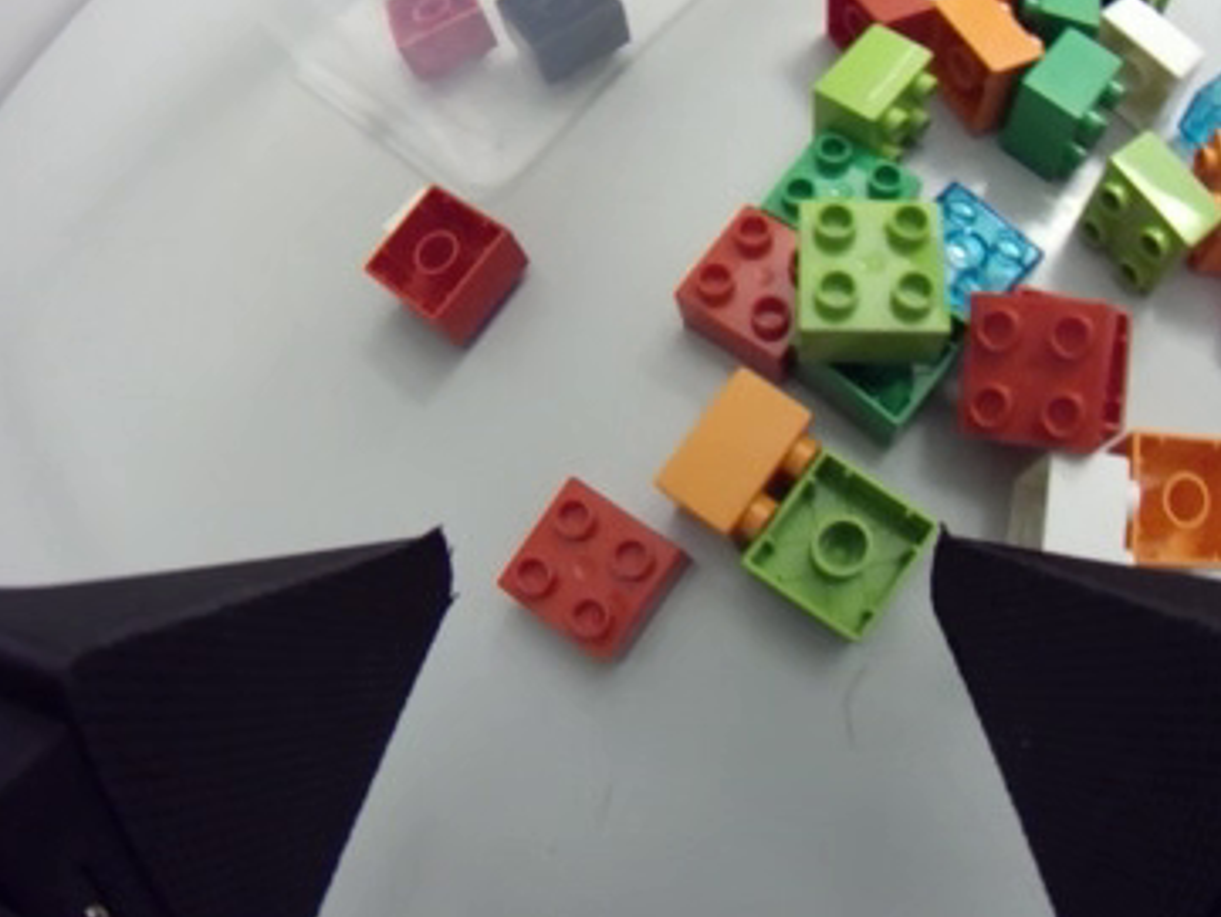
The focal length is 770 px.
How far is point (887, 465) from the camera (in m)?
0.183
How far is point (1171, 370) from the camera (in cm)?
18.0
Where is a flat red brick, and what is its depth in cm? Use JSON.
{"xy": [590, 563], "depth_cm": 16.6}
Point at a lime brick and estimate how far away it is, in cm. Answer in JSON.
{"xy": [837, 529], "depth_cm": 16.3}
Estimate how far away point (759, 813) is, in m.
0.157
